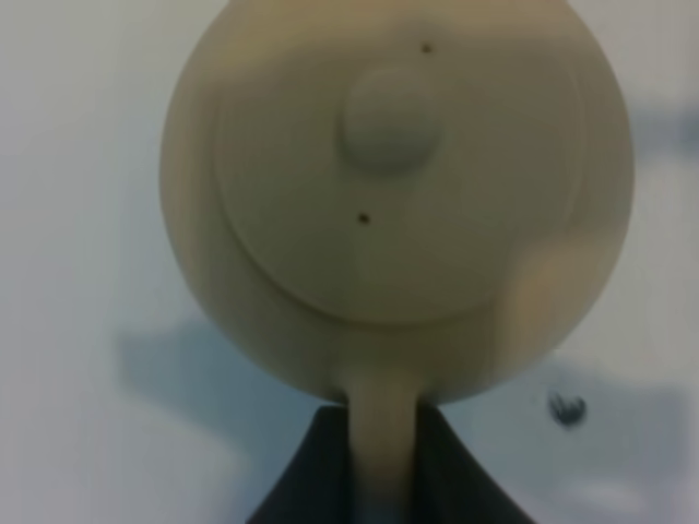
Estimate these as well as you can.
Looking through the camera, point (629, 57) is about 18.8 centimetres away.
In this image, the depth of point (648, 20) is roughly 18.6 centimetres.
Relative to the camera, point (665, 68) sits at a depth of 18.5 centimetres.
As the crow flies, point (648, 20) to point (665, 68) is 1.4 centimetres.
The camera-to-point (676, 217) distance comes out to 18.2 centimetres.
